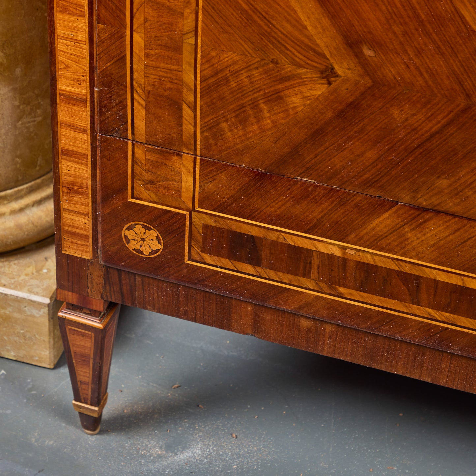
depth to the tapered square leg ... 132 centimetres
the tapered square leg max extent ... 16 centimetres
